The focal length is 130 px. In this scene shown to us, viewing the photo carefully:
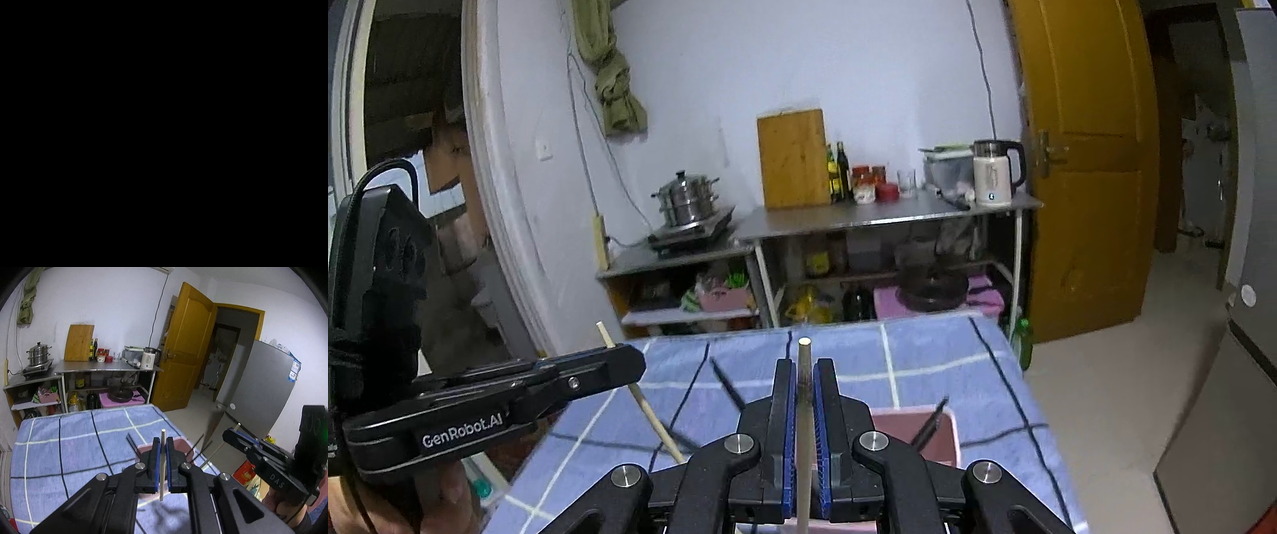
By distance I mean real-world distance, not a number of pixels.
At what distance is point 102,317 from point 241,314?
2925mm

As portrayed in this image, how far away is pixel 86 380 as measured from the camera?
128.4 cm

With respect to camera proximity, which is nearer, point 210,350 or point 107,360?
point 107,360

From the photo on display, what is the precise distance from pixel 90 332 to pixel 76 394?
0.775 metres

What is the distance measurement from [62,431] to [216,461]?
4.986 ft

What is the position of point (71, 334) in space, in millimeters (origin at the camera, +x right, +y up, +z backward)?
(-1018, 827, -958)

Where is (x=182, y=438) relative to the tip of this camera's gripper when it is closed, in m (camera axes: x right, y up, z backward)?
(0.058, -0.052, -0.221)

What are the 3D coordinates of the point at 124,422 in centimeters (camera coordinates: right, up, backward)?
(-16.6, -6.4, -54.9)

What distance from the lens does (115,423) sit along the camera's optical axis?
0.520m

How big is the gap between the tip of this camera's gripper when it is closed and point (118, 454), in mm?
327

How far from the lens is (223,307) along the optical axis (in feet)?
4.398

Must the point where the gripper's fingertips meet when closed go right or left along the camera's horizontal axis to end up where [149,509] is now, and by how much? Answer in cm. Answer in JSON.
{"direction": "left", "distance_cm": 3.2}

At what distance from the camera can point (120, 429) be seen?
0.505 meters

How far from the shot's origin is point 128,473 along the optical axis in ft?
0.234

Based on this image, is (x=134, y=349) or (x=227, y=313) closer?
(x=134, y=349)

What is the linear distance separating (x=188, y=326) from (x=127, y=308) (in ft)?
2.660

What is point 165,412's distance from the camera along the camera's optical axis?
2.019m

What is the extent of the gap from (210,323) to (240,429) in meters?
1.593

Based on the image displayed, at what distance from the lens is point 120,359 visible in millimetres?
1496

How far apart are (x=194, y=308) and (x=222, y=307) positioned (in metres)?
0.607

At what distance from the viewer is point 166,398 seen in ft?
6.229

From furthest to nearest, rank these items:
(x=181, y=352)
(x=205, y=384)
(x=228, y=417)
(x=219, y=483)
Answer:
(x=205, y=384) > (x=181, y=352) > (x=228, y=417) > (x=219, y=483)

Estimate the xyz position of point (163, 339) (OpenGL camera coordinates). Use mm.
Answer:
(22, 944, -1575)

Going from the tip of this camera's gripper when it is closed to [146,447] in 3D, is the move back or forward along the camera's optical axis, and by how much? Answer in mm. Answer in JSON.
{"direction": "forward", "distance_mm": 167}

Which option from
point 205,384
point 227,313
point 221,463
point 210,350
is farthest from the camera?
point 205,384

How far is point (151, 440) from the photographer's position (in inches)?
19.57

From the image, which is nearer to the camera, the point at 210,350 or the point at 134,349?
the point at 134,349
